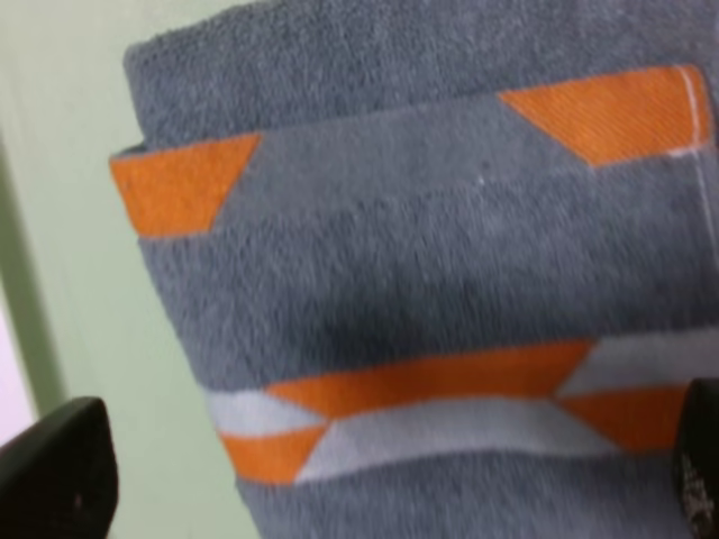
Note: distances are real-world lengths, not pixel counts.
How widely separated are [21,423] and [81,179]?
0.097 meters

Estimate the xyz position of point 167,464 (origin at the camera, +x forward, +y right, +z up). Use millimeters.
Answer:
(255, -71, -74)

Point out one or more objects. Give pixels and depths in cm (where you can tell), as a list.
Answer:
- towel [427, 247]
- tray [62, 281]: 23.9 cm

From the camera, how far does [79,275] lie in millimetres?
238

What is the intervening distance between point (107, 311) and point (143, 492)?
0.237ft

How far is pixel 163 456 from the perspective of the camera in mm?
254

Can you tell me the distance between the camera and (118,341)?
0.244 meters

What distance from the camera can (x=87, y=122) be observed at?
0.732ft

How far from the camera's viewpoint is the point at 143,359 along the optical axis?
24.4cm

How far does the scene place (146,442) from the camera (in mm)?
254

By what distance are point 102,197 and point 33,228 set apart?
0.029 meters

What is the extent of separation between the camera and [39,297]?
0.794ft

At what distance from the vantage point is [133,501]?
26.1 cm

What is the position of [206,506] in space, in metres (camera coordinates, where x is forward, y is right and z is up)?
(0.258, -0.057, -0.091)

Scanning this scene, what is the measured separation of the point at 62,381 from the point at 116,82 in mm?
109
